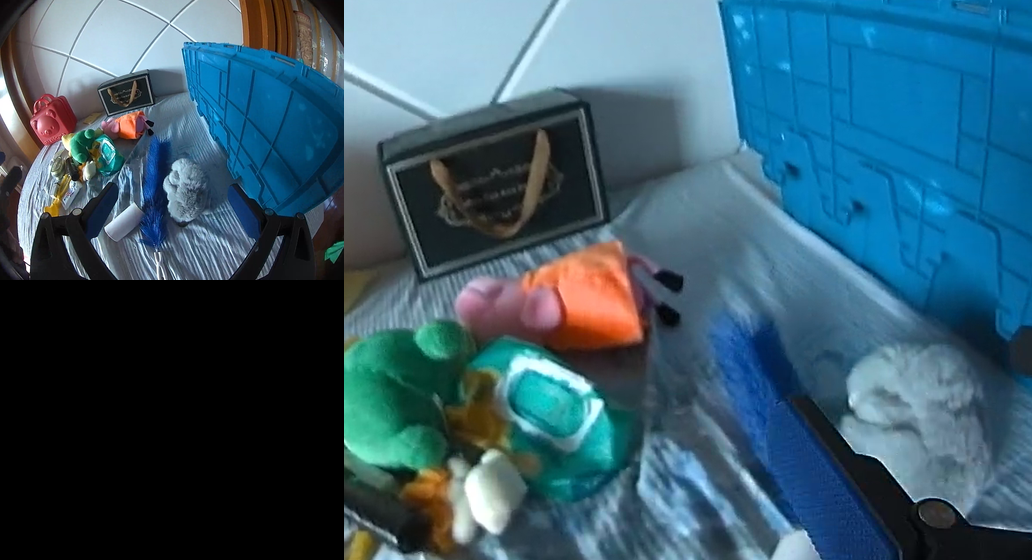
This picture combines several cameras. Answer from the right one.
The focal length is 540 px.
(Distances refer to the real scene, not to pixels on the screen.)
The Euclidean distance from the spot at pixel (951, 395) to the spot at pixel (761, 408) measures 5.9 in.
Measured from the camera, the closer of the green frog plush seen at (389, 395) and the spot at pixel (560, 143) is the green frog plush seen at (389, 395).
For the spot at pixel (626, 0) versus the spot at pixel (610, 470), the deeper object is the spot at pixel (626, 0).
The spot at pixel (761, 408) is farther from the camera than the spot at pixel (951, 395) by 3.2 in.
